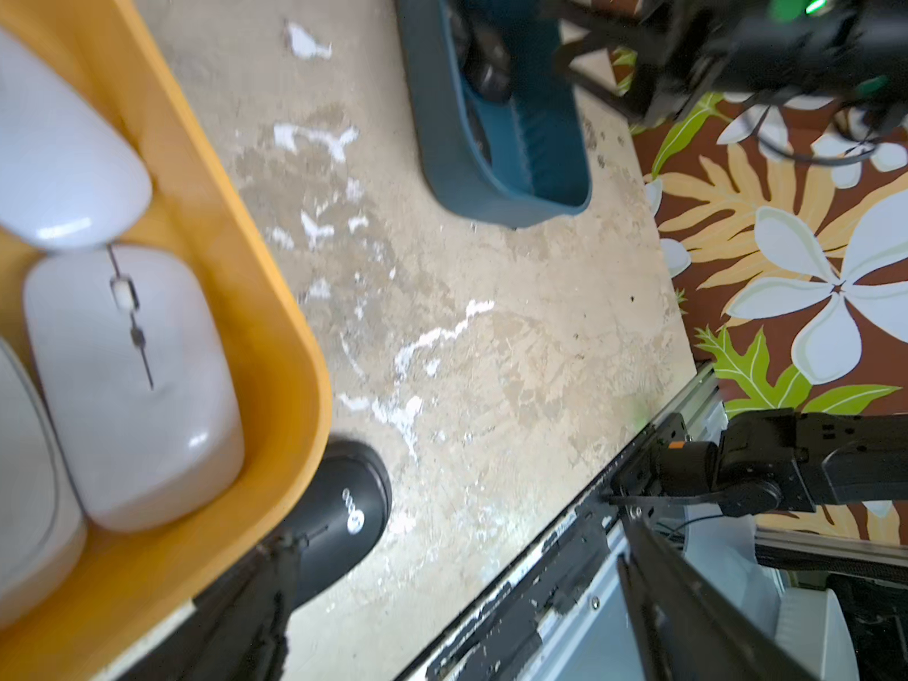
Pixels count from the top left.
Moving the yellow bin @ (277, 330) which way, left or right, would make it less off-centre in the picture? right
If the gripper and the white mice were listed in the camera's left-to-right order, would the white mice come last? no
